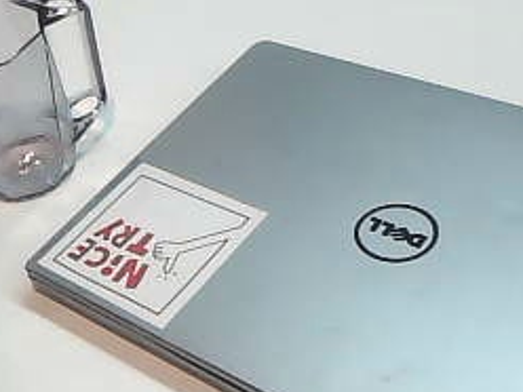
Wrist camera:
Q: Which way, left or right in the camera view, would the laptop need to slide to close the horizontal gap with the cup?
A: left
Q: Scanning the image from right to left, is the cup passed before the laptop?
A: no
